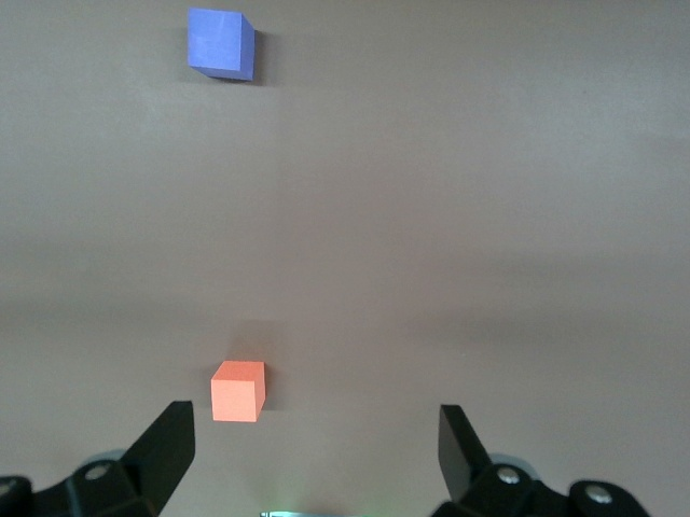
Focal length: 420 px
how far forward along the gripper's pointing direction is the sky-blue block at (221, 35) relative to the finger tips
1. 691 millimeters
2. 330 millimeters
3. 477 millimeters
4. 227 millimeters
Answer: 2
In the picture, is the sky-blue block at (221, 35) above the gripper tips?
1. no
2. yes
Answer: 2
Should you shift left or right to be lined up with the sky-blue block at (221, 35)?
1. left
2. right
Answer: 1
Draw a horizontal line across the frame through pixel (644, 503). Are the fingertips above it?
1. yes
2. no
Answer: 1
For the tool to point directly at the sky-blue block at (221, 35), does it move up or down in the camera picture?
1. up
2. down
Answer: 1
